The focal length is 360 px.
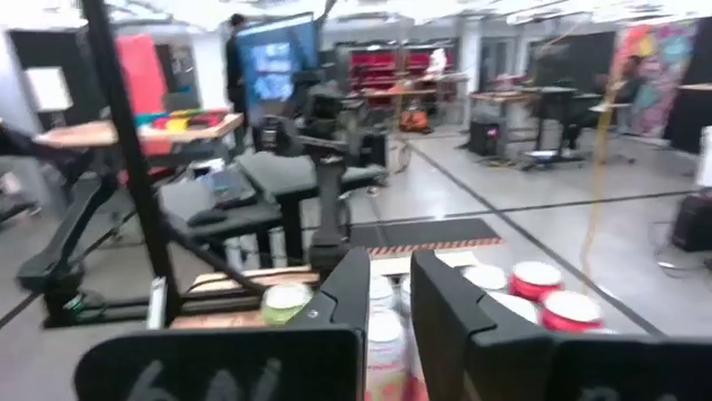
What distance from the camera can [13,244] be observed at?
9.393ft

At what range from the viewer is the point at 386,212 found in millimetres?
3434

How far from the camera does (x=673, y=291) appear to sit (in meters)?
2.285

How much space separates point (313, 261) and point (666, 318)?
2.317m

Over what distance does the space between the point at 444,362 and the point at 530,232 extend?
3277mm

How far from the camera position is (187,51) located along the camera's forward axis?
12.499 feet

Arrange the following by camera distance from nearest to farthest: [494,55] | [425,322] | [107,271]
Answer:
1. [425,322]
2. [107,271]
3. [494,55]

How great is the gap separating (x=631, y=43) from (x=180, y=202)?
19.721 feet

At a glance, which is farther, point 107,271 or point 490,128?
point 490,128

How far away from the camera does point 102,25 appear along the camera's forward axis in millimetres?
613

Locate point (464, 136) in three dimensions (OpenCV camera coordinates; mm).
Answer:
(1661, -1035, 5665)

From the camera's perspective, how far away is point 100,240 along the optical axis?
2940 mm

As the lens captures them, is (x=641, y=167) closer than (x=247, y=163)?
No

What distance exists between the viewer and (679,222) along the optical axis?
2785mm

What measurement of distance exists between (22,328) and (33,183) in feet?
6.325

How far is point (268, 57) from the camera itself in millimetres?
1730

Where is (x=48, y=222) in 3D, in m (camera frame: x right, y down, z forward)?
(-2.824, 0.179, 3.253)

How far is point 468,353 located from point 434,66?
222.69 inches

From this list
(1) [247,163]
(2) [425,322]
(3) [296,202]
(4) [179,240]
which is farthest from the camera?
(1) [247,163]

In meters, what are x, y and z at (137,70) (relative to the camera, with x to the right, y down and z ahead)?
(-2.186, -1.301, 3.537)

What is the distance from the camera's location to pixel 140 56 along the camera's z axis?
3.543m

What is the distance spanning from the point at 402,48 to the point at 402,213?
2.838 m
